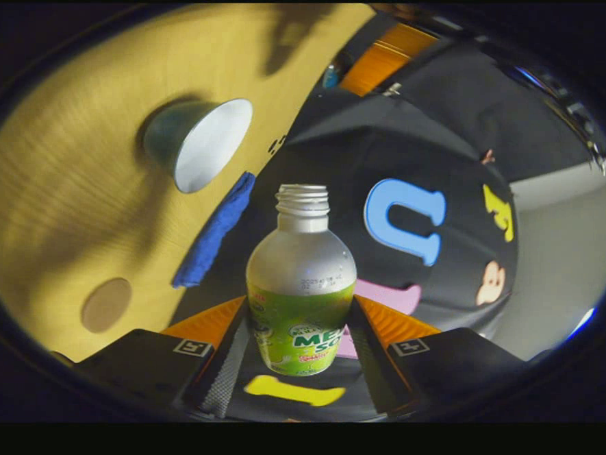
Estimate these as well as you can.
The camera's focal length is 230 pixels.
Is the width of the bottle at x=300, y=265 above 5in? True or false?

false

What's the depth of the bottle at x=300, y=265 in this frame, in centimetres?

about 10.7cm

